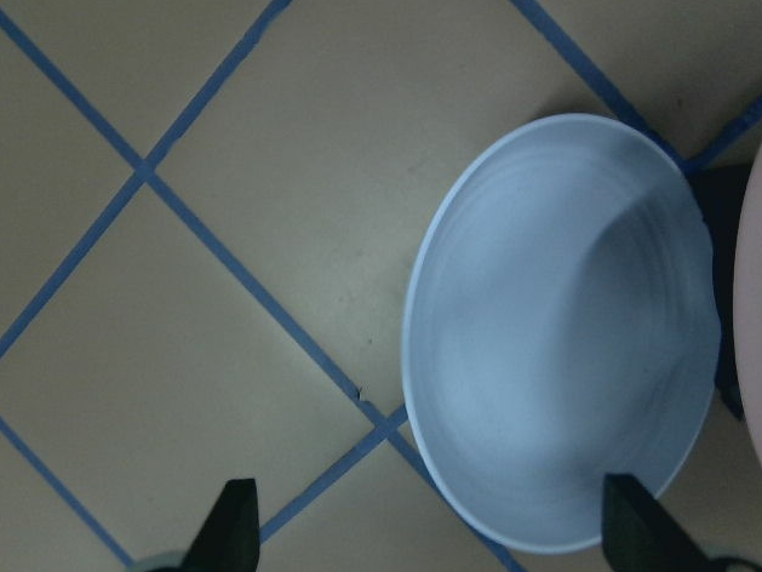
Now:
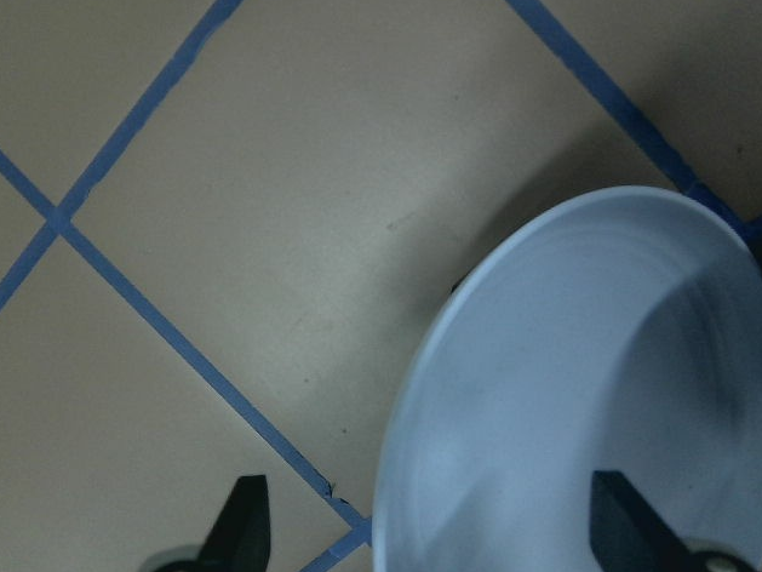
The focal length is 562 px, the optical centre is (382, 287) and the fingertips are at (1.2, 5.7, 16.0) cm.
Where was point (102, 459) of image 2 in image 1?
[172, 371]
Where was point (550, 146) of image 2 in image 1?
[536, 102]
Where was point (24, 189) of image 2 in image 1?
[118, 146]
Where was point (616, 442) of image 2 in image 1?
[581, 332]
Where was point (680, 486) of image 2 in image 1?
[636, 370]
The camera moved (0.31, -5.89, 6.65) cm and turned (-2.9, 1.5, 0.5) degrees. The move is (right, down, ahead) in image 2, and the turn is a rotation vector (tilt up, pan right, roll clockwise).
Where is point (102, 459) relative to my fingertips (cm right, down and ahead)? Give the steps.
Match in image 1: (172, 371)
Lens distortion: small
Corrected for the turn = (172, 371) rotated by (2.9, -1.5, -0.5) degrees = (157, 345)
Disparity in y = 345 - 459 = -114 px
Pixels from centre = 345 - 287 = 58 px
Depth = (focal length · move down - pixels from centre · move ahead) / disparity = (562 · (-5.89) - 58 · 6.65) / (-114) = (-3310.18 - 385.7) / (-114) = -3695.88 / (-114) = 32.4 cm
Right of the camera = (x - centre x) · depth / focal length = (102 - 382) · 32.4 / 562 = -16.1 cm
Down from the camera = (y - centre y) · depth / focal length = (459 - 287) · 32.4 / 562 = 9.9 cm
Offset = (right, down, depth) - fingertips = (-16.1, 9.9, 32.4) - (1.2, 5.7, 16.0) = (-17.3, 4.2, 16.4) cm
If I closed now, would that point be between the fingertips? no
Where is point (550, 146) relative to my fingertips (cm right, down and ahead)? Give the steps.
Match in image 1: (536, 102)
Lens distortion: small
Corrected for the turn = (536, 102) rotated by (2.9, -1.5, -0.5) degrees = (521, 70)
Disparity in y = 70 - 146 = -76 px
Pixels from centre = 70 - 287 = -217 px
Depth = (focal length · move down - pixels from centre · move ahead) / disparity = (562 · (-5.89) - (-217) · 6.65) / (-76) = (-3310.18 - (-1443.05)) / (-76) = -1867.13 / (-76) = 24.6 cm
Right of the camera = (x - centre x) · depth / focal length = (550 - 382) · 24.6 / 562 = 7.4 cm
Down from the camera = (y - centre y) · depth / focal length = (146 - 287) · 24.6 / 562 = -6.2 cm
Offset = (right, down, depth) - fingertips = (7.4, -6.2, 24.6) - (1.2, 5.7, 16.0) = (6.2, -11.9, 8.6) cm
If I closed now, would that point be between the fingertips? no
